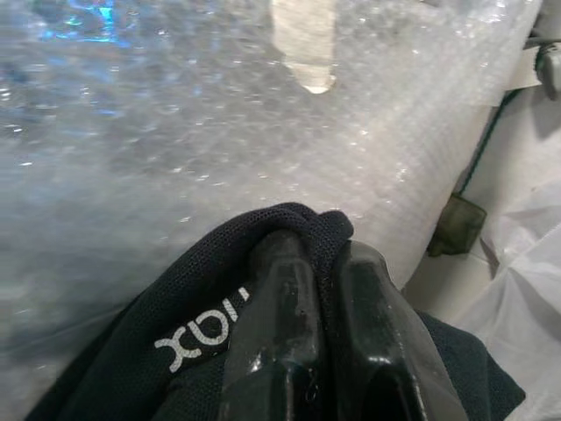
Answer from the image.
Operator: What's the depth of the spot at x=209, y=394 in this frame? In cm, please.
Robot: 7.8 centimetres.
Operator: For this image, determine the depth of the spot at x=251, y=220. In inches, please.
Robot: 3.7 inches.
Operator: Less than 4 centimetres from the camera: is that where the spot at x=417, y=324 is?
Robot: No.
